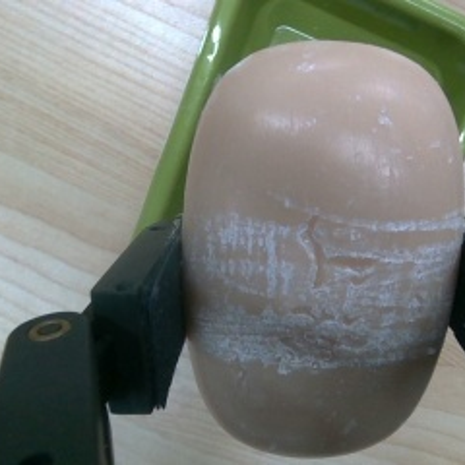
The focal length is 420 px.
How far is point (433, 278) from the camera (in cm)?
7.8
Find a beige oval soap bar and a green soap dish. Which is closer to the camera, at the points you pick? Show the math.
Beige oval soap bar: at (324, 223), depth ≈ 6.8 cm
Green soap dish: at (413, 26), depth ≈ 13.1 cm
Depths: 6.8 < 13.1
Closer to the camera: beige oval soap bar
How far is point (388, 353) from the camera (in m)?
0.077
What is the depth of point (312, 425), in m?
0.079
